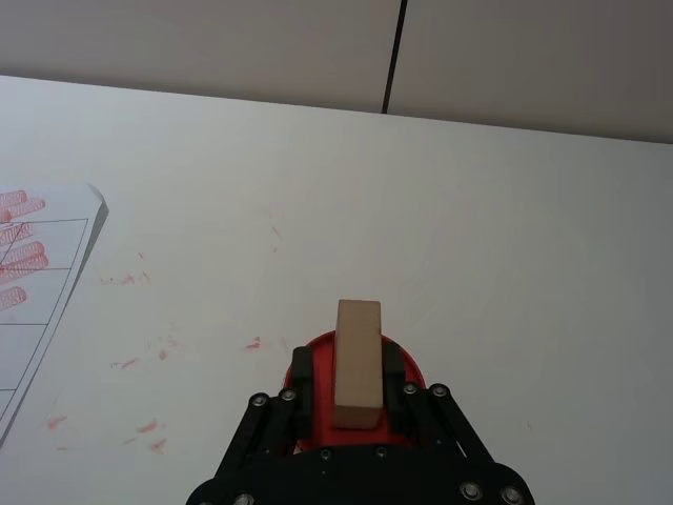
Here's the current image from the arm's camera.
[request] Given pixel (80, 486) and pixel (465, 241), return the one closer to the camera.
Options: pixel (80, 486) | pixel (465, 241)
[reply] pixel (80, 486)
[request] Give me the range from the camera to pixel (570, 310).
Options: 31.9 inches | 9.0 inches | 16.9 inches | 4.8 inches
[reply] 9.0 inches
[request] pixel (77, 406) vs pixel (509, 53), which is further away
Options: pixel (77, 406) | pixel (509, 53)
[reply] pixel (509, 53)
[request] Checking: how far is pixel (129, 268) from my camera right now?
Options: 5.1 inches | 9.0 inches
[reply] 9.0 inches
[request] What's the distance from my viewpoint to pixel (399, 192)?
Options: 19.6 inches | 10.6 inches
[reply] 10.6 inches
